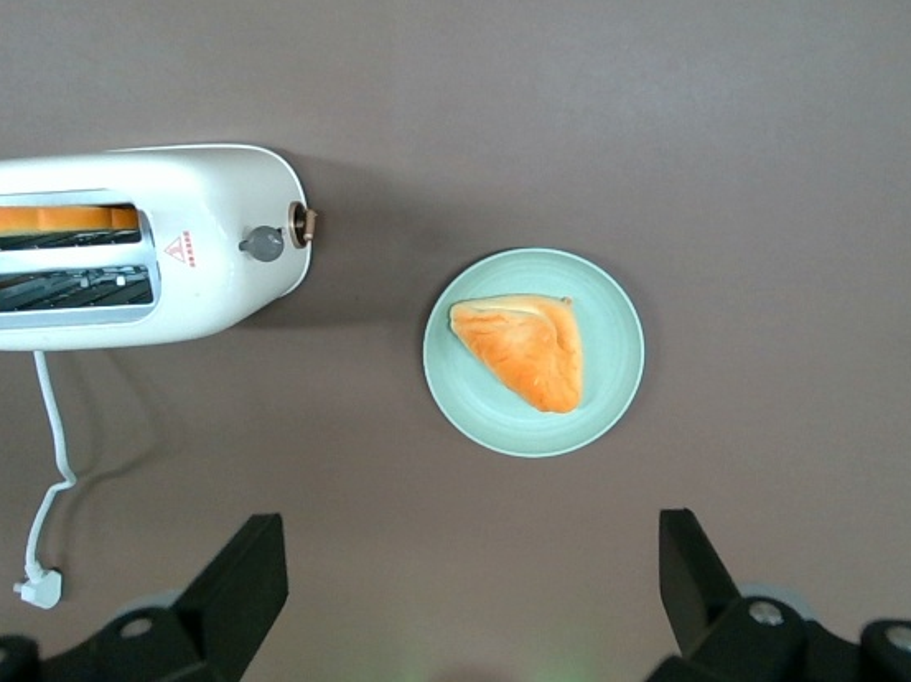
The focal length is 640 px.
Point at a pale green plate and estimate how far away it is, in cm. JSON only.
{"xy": [490, 414], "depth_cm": 60.1}
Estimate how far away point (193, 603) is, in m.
0.105
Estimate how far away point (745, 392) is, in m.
0.605
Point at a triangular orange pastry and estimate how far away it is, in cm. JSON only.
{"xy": [523, 336], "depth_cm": 54.9}
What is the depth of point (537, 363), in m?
0.554
